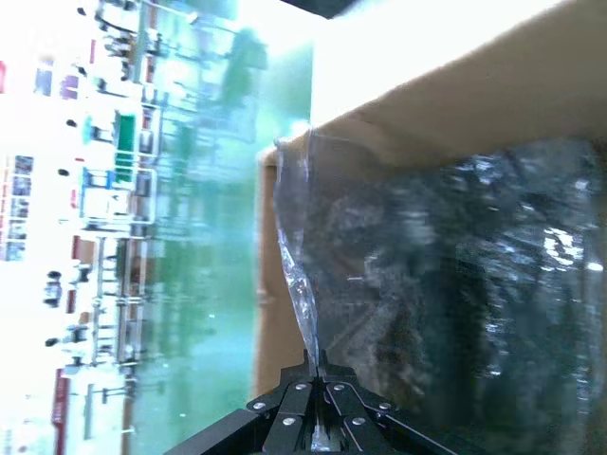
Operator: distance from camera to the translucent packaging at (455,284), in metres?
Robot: ~0.278 m.
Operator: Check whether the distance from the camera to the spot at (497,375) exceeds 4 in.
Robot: Yes.
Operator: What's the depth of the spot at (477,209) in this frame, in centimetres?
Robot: ~26.4 cm.
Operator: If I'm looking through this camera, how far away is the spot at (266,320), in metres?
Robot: ~0.281 m.
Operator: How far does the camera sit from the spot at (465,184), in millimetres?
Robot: ~266 mm.
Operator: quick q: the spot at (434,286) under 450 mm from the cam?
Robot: Yes.
